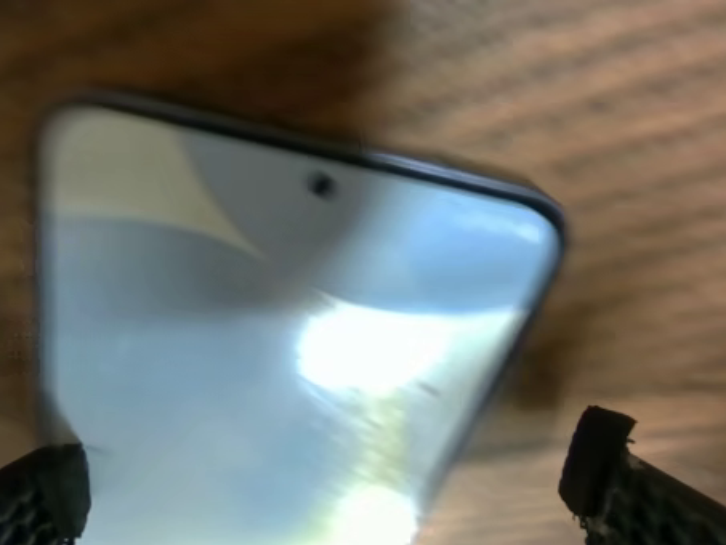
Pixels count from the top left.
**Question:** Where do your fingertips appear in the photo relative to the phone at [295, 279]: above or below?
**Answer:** Below.

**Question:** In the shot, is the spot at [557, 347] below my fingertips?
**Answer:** No.

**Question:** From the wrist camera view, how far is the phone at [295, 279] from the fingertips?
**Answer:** 37 mm.

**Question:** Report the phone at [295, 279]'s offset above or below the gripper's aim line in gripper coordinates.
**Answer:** Up: 36 mm.

